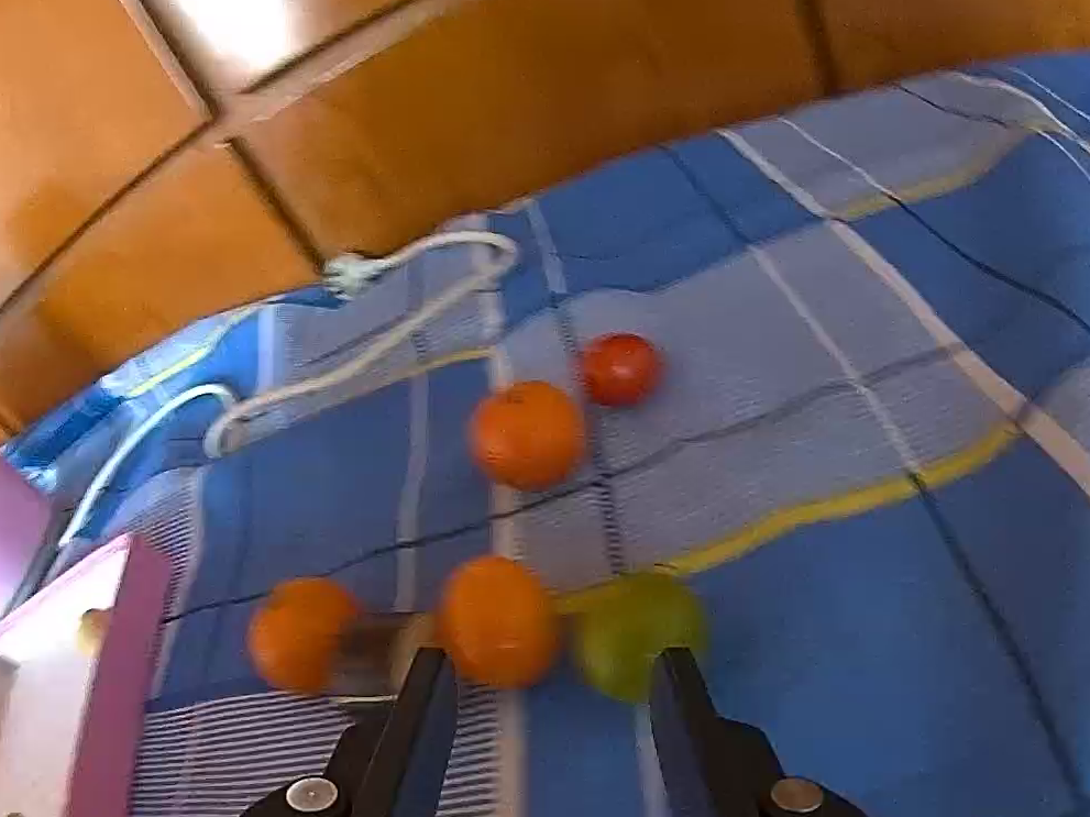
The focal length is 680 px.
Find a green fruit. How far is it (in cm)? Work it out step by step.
Position in the image: (642, 613)
Endpoints: (580, 674), (692, 591)
Apparent size = √((692 - 580)² + (674 - 591)²) = 139 px
Physical size ≈ 3.4 cm
Distance from the camera = focal length × physical size / apparent size = 680 × 3.4 / 139 = 16.6 cm
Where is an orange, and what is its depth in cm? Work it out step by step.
Position in the image: (496, 613)
Endpoints: (481, 558), (513, 687)
Apparent size = √((513 - 481)² + (687 - 558)²) = 133 px
Physical size ≈ 3.7 cm
Distance from the camera = focal length × physical size / apparent size = 680 × 3.7 / 133 = 18.9 cm
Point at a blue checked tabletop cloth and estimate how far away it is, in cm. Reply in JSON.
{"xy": [1034, 454], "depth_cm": 15.2}
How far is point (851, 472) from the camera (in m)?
0.19
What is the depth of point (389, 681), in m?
0.17
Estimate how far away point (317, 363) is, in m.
0.37
